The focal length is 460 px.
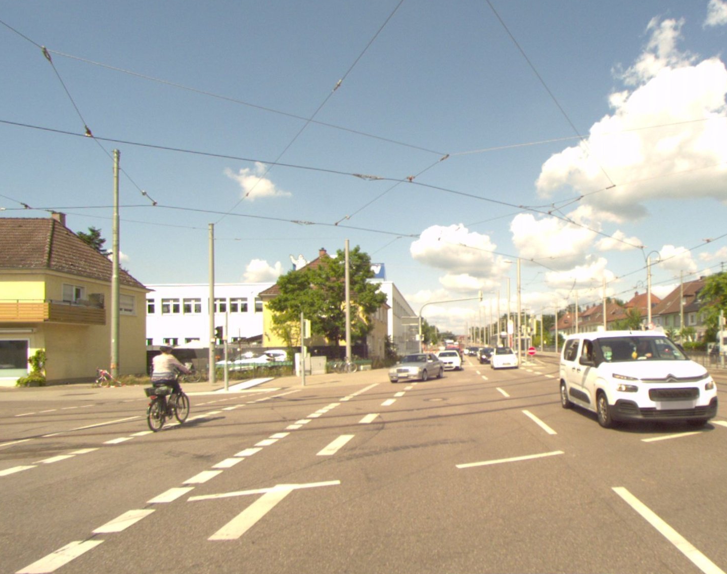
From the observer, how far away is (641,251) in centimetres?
1622

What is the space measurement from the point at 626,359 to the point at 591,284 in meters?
23.0

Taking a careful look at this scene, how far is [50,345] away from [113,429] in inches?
807

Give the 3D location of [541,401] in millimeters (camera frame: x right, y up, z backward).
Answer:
(5277, -3340, -12553)

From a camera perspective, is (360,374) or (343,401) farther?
(360,374)

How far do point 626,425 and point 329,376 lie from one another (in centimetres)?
2181

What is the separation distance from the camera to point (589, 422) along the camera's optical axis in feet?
25.9

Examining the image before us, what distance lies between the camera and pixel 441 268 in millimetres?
28489

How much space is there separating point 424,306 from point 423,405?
24.0 m

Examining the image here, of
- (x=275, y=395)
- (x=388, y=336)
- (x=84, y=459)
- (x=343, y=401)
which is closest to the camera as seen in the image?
(x=84, y=459)

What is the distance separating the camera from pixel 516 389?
16265mm

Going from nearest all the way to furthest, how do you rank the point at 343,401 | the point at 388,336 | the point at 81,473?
the point at 81,473 < the point at 343,401 < the point at 388,336

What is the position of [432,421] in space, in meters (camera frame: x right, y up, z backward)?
(1.59, -3.01, -9.97)

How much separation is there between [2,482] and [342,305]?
92.9ft

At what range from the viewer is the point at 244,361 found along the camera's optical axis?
32.4m

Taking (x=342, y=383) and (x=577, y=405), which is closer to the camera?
(x=577, y=405)

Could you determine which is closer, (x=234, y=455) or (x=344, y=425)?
(x=234, y=455)

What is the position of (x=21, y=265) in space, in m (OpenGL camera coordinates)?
(-17.93, 0.89, -29.59)

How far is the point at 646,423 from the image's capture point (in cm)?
799

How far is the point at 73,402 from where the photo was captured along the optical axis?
20.2 m

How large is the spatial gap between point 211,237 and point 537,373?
1910cm

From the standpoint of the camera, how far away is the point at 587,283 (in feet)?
98.3

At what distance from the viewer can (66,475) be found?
7189 millimetres
